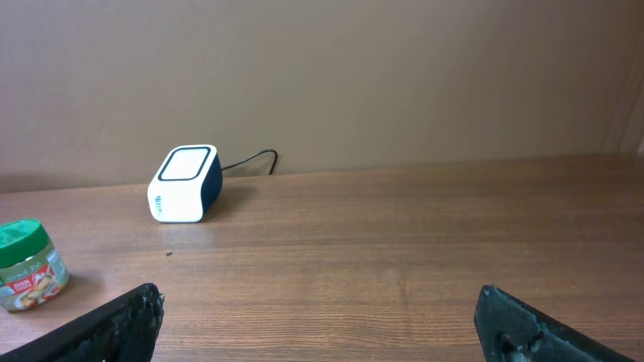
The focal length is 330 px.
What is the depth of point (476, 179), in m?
0.558
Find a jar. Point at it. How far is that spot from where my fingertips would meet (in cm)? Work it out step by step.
Where the fingertips would meet: pixel (318, 299), depth ≈ 9.5 cm
Jar: pixel (34, 275), depth ≈ 35.6 cm
Forward = object depth - fingertip depth = 35.6 - 9.5 = 26.1 cm
Right of the fingertips ≈ -31.3 cm
Down from the fingertips ≈ 7.0 cm
Total distance = sqrt(forward^2 + right^2 + down^2) = sqrt(26.1^2 + (-31.3)^2 + 7.0^2) = 41.4 cm
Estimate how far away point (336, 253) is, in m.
0.410
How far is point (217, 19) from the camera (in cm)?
53.8
